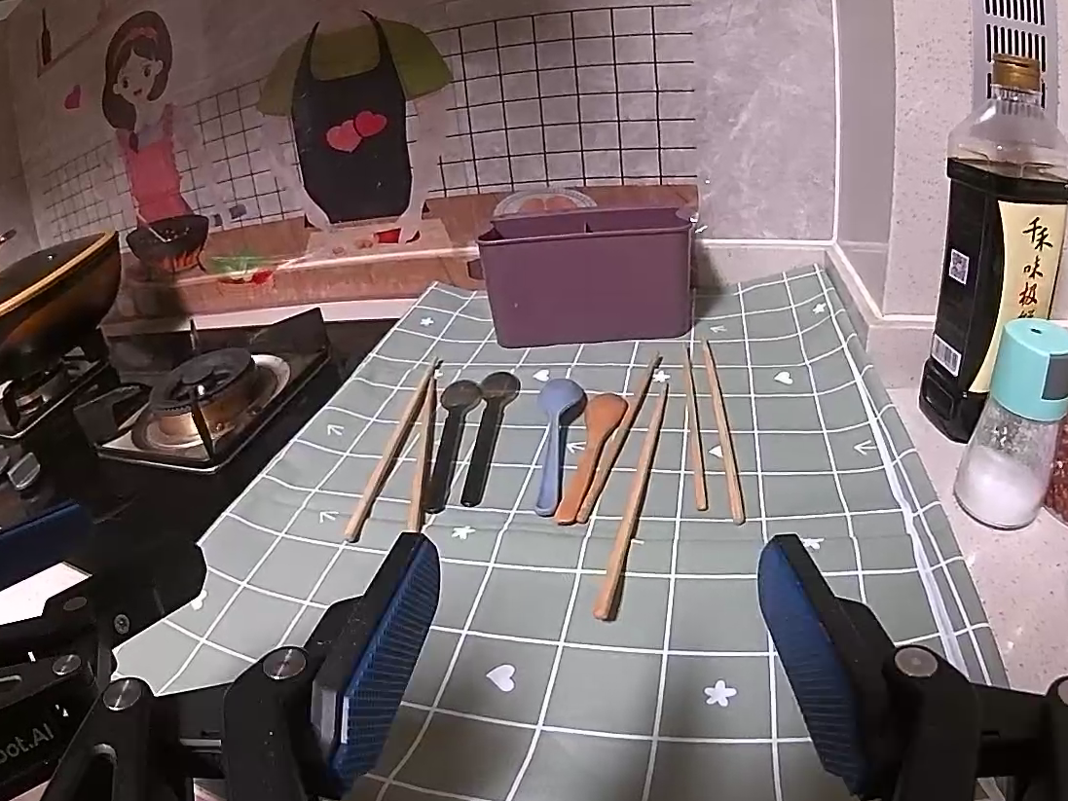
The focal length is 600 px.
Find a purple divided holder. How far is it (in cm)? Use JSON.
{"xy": [576, 276], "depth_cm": 51.9}
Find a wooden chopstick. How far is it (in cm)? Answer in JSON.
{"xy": [608, 593], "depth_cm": 28.9}
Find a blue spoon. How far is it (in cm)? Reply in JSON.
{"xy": [560, 399], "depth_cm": 45.6}
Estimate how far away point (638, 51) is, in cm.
53.4
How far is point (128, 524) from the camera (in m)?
0.12
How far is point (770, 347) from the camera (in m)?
0.51
